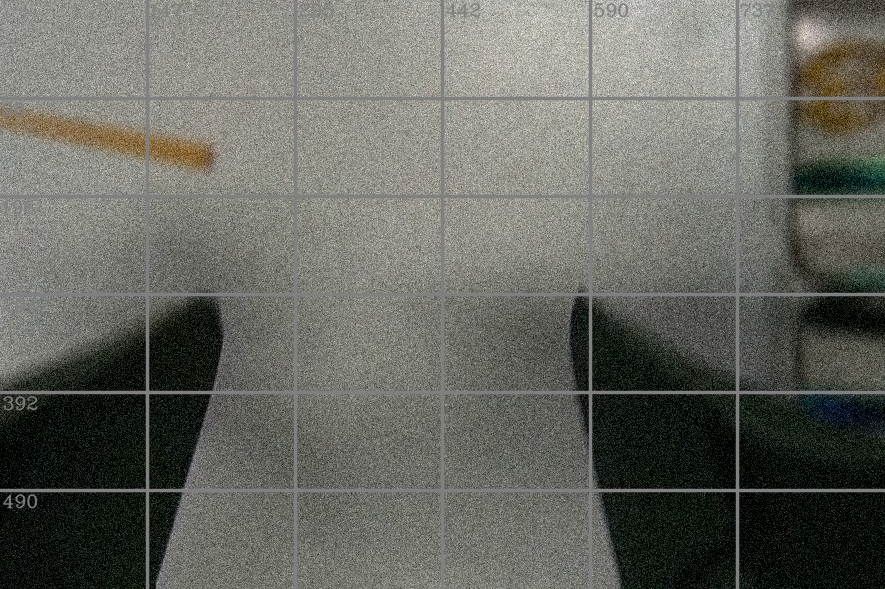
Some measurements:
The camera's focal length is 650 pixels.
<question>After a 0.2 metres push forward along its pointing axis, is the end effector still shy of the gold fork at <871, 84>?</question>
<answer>No.</answer>
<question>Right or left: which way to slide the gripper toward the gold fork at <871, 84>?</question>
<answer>Right, as far as I can tell.</answer>
